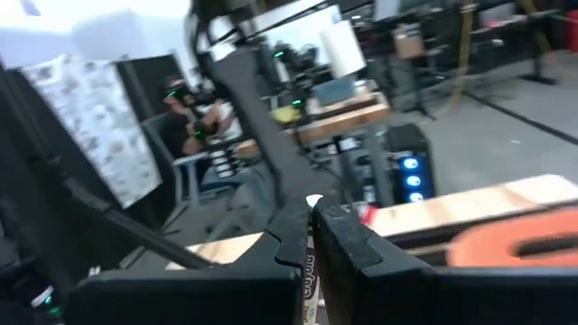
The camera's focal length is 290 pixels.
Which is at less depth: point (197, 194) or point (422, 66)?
Point (197, 194)
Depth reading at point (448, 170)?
~2.28 metres
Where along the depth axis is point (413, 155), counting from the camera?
~1.71 metres
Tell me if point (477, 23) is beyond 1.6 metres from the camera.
Yep
